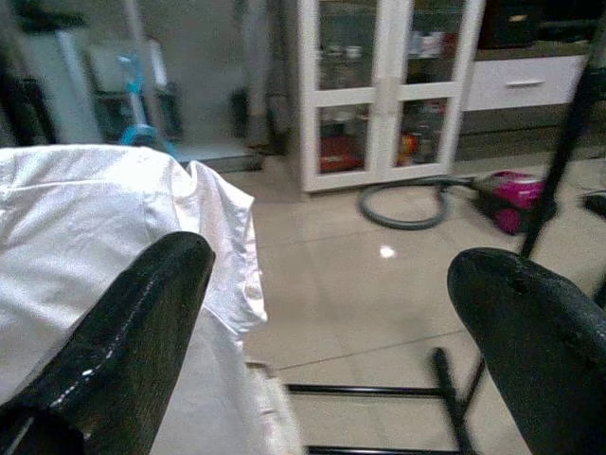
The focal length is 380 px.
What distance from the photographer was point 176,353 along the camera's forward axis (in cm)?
8.1

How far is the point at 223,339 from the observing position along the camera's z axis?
0.35 metres

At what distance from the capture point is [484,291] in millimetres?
86

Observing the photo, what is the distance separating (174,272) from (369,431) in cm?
88.3

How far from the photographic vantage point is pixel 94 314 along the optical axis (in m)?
0.07

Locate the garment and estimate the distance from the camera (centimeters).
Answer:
(104, 218), 23.8 centimeters

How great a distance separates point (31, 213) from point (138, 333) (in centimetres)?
20.1

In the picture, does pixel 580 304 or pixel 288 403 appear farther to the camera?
pixel 288 403

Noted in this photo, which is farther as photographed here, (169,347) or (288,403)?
(288,403)

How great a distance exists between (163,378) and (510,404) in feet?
0.23

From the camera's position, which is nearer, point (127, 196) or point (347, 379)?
point (127, 196)

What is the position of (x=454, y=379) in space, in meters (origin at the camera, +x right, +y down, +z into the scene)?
(0.351, 0.363, 0.891)

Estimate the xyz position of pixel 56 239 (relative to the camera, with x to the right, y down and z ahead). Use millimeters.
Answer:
(-148, 9, 229)

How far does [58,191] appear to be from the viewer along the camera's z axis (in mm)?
224

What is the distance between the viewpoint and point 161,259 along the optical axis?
0.255 feet

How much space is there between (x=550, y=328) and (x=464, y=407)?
0.88 m

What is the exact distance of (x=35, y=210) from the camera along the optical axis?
0.717 feet

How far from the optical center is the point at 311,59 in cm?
135.3
